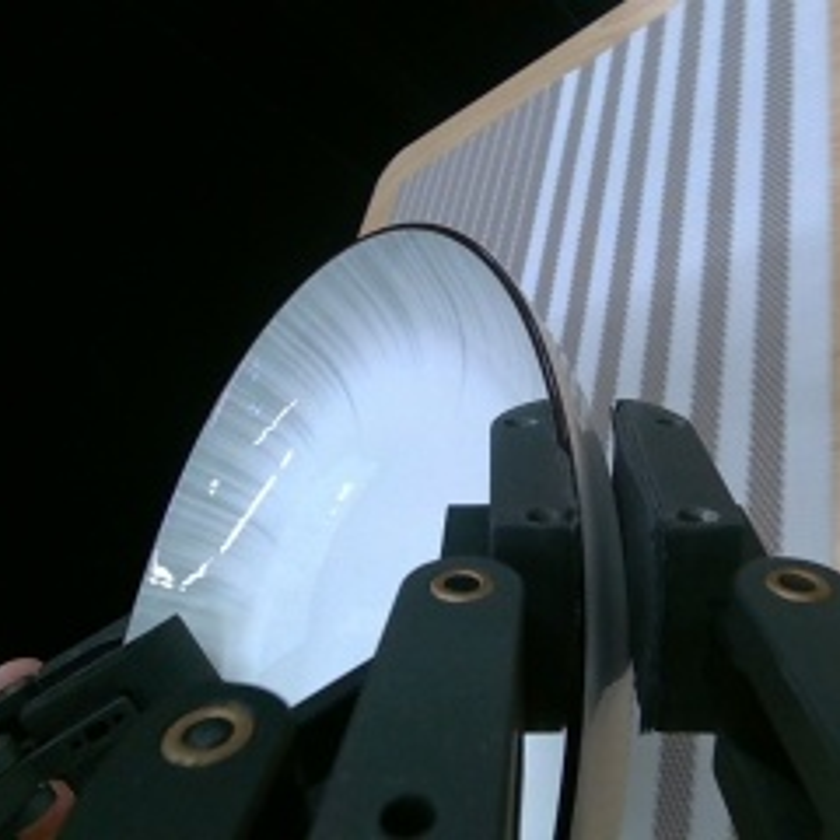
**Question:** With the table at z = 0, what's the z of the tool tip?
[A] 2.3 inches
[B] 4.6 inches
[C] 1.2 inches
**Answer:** [B]

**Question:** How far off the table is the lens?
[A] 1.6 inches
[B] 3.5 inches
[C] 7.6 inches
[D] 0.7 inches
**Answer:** [C]

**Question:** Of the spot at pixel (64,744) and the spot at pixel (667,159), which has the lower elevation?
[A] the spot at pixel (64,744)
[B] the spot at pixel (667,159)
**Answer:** [B]

